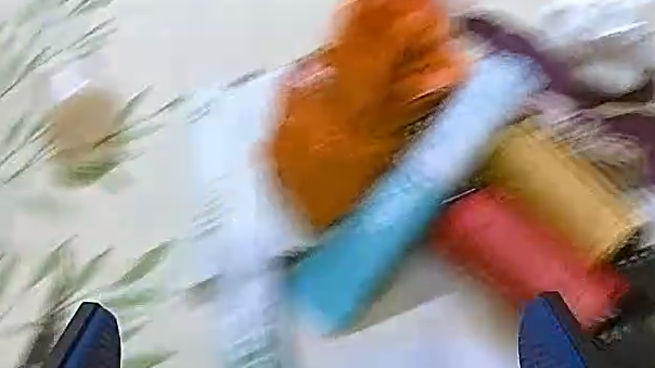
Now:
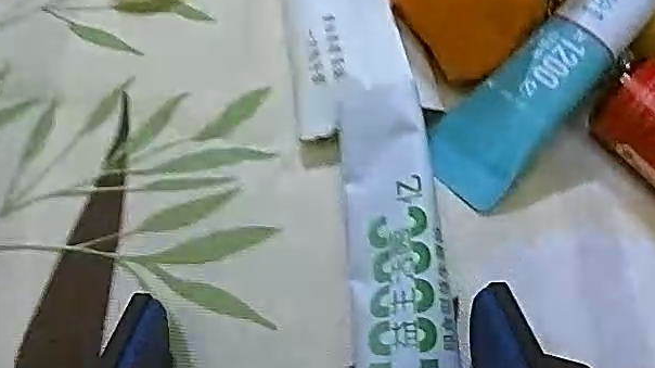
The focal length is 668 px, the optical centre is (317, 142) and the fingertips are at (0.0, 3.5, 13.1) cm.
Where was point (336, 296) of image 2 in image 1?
out of view
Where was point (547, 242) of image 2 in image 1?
[387, 355]
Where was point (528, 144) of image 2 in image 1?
[367, 276]
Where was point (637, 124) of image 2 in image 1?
[476, 244]
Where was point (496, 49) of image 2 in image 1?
[345, 195]
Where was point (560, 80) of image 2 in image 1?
[394, 219]
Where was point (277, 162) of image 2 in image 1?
[177, 299]
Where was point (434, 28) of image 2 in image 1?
[297, 183]
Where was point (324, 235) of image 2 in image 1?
[209, 355]
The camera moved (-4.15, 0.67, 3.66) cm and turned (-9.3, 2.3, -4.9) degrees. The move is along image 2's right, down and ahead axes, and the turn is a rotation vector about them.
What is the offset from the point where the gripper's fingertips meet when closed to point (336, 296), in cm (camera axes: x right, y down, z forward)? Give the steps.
Same point in image 1: out of view, so can't triangulate
Depth ~ 13.0 cm
Right of the camera = (x - centre x) * depth / focal length = (336 - 317) * 13.0 / 668 = 0.4 cm
Down from the camera = (y - centre y) * depth / focal length = (296 - 142) * 13.0 / 668 = 3.0 cm
Offset = (right, down, depth) - fingertips = (0.4, 3.0, 13.0) - (0.0, 3.5, 13.1) = (0.4, -0.5, -0.1) cm
If I closed now, would that point be between the fingertips? yes
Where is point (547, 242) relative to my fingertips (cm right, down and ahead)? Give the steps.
Same point in image 1: (387, 355)
Lens distortion: small
Corrected for the turn = (387, 355) rotated by (9.3, -2.3, 4.9) degrees = (345, 244)
Shift in x = 345 - 547 = -202 px
Pixels from centre = 345 - 317 = 28 px
Depth = (focal length * move right - pixels from centre * move ahead) / shift = (668 * (-4.15) - 28 * 3.66) / (-202) = (-2772.2 - 102.48) / (-202) = -2874.68 / (-202) = 14.2 cm
Right of the camera ~ 5.1 cm
Down from the camera ~ 2.2 cm
Offset = (right, down, depth) - fingertips = (5.1, 2.2, 14.2) - (0.0, 3.5, 13.1) = (5.1, -1.3, 1.1) cm
If I closed now, would that point be between the fingertips? no
